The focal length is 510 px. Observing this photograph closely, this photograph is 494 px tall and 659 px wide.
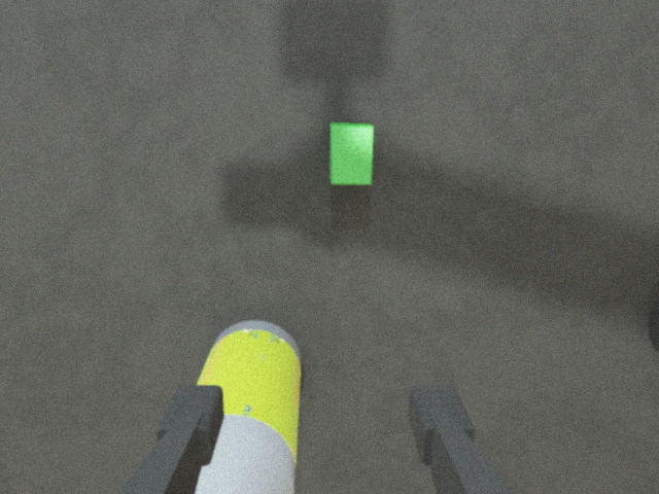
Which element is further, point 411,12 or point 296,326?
point 296,326

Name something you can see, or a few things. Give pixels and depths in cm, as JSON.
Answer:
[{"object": "bottle", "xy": [253, 411], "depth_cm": 27.3}, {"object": "block", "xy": [351, 153], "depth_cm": 31.3}]

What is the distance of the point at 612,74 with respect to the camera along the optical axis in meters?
0.332

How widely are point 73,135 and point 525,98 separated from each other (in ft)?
0.978

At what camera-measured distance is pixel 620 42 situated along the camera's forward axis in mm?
327

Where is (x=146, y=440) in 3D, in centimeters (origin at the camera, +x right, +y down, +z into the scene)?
(-14.5, 15.4, 40.5)

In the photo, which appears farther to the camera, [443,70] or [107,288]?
[107,288]

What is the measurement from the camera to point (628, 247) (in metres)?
0.368

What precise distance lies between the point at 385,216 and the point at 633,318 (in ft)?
0.678

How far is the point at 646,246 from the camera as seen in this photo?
36.8 centimetres

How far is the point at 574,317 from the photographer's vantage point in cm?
38.3

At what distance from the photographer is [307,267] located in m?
0.366

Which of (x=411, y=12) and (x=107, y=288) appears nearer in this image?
(x=411, y=12)

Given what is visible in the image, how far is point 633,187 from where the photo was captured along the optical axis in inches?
13.97

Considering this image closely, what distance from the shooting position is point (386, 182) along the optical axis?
349mm

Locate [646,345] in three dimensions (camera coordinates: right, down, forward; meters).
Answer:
(0.243, 0.075, 0.391)

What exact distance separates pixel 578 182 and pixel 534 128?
5.1 centimetres

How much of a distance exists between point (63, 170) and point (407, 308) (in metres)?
0.257
